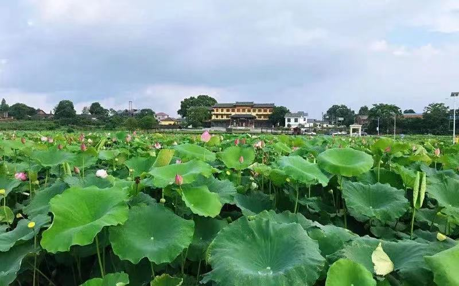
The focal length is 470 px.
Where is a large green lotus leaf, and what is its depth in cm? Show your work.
Location: (82, 216)
Edge pixels: (41, 239), (126, 192)
Size in pixels = √((126 - 41)² + (239 - 192)²) = 97 px
Real size ≈ 54.9 cm
Distance = focal length · real size / size in pixels = 470 · 54.9 / 97 = 266.0 cm
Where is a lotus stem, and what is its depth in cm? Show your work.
Location: (99, 257)
Edge pixels: (96, 235), (102, 277)
Size in pixels = √((102 - 96)² + (277 - 235)²) = 42 px
Real size ≈ 24.2 cm
Distance = focal length · real size / size in pixels = 470 · 24.2 / 42 = 270.8 cm
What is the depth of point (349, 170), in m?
2.74
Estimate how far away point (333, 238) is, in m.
2.65
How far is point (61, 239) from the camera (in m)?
2.64
